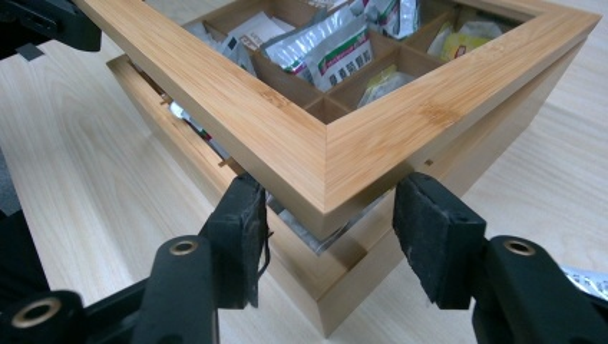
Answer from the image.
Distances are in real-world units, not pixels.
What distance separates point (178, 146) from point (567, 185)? 254 mm
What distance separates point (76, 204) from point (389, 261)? 238 mm
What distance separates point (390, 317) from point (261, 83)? 144 mm
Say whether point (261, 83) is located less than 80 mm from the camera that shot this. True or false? false
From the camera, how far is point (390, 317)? 172 mm
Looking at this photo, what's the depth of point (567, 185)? 213 mm
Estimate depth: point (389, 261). 162 mm
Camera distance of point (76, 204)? 243 mm
